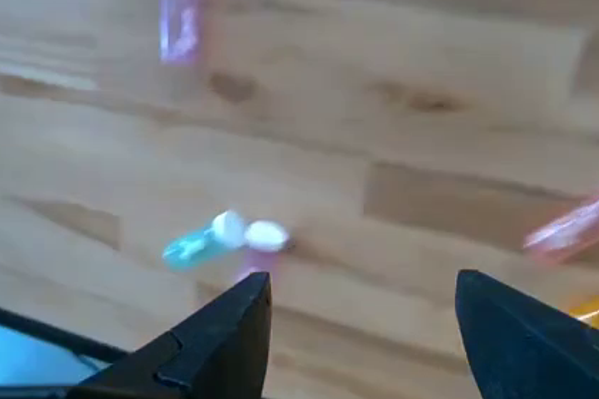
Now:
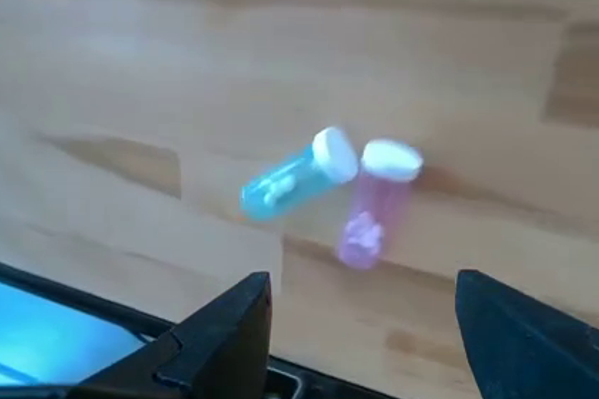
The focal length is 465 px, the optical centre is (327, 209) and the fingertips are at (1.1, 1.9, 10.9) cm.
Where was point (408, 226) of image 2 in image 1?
[282, 278]
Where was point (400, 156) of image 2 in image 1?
[272, 233]
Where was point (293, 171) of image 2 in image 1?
[204, 236]
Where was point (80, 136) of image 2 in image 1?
[44, 199]
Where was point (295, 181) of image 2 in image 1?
[205, 243]
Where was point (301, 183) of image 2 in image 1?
[209, 245]
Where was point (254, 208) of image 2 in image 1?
[173, 261]
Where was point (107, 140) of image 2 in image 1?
[66, 204]
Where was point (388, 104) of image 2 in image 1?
[265, 199]
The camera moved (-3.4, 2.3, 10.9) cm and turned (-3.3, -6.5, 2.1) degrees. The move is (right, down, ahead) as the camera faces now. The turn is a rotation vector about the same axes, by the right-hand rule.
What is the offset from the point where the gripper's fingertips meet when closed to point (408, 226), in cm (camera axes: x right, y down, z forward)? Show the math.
In image 1: (282, 278)
Lens distortion: small
Without the rotation = (282, 278) rotated by (3.3, 6.5, -2.1) degrees = (337, 251)
Shift in x = 337 - 408 = -71 px
Pixels from centre = 337 - 327 = 10 px
Depth = (focal length * move right - pixels from centre * move ahead) / shift = (465 * (-3.4) - 10 * 10.9) / (-71) = (-1581 - 109) / (-71) = -1690 / (-71) = 23.8 cm
Right of the camera = (x - centre x) * depth / focal length = (408 - 327) * 23.8 / 465 = 4.1 cm
Down from the camera = (y - centre y) * depth / focal length = (226 - 209) * 23.8 / 465 = 0.9 cm
From the fingertips = (right, down, depth) - fingertips = (4.1, 0.9, 23.8) - (1.1, 1.9, 10.9) = (3.0, -1.0, 12.9) cm
Would the fingertips close on that exact spot? no
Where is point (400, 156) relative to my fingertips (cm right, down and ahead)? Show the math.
In image 1: (272, 233)
Lens distortion: small
Without the rotation = (272, 233) rotated by (3.3, 6.5, -2.1) degrees = (325, 207)
Shift in x = 325 - 400 = -75 px
Pixels from centre = 325 - 327 = -2 px
Depth = (focal length * move right - pixels from centre * move ahead) / shift = (465 * (-3.4) - (-2) * 10.9) / (-75) = (-1581 - (-21.8)) / (-75) = -1559.2 / (-75) = 20.8 cm
Right of the camera = (x - centre x) * depth / focal length = (400 - 327) * 20.8 / 465 = 3.3 cm
Down from the camera = (y - centre y) * depth / focal length = (156 - 209) * 20.8 / 465 = -2.4 cm
From the fingertips = (right, down, depth) - fingertips = (3.3, -2.4, 20.8) - (1.1, 1.9, 10.9) = (2.2, -4.3, 9.9) cm
Would the fingertips close on that exact spot? no
